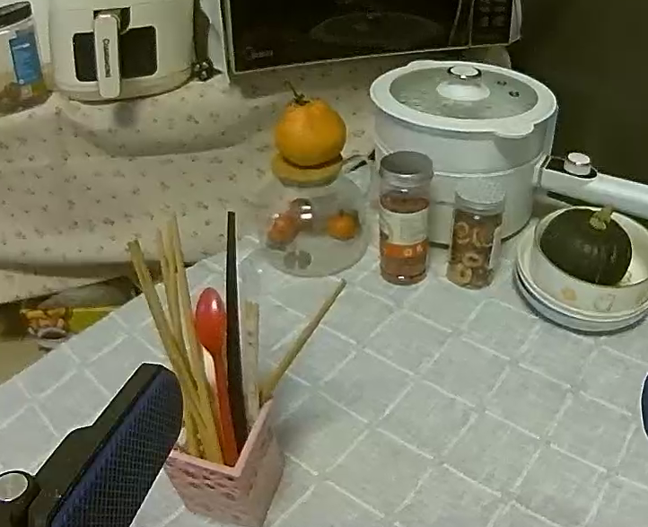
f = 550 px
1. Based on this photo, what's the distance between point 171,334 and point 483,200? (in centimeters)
Around 35.6cm, point to point.
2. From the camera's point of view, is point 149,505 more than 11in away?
yes
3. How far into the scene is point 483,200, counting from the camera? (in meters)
I'd estimate 0.577m.
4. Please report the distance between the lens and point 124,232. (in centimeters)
Depth: 84.8cm.
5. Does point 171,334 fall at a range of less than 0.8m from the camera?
yes
